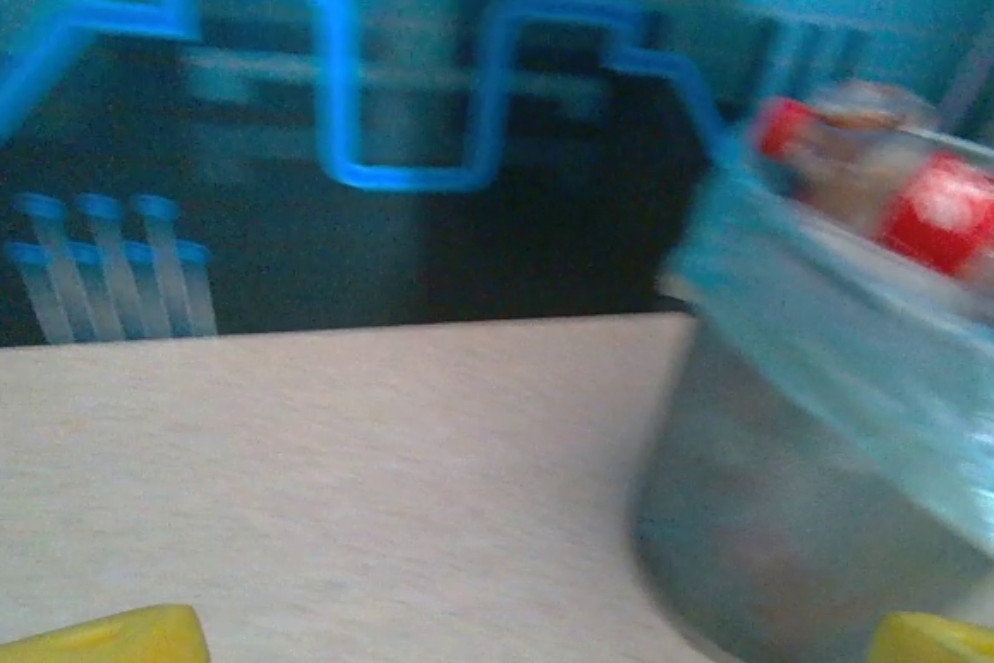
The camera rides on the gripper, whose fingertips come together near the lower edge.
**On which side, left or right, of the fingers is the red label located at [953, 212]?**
right

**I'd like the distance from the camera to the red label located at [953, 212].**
306 mm

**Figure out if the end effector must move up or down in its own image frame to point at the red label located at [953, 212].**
up

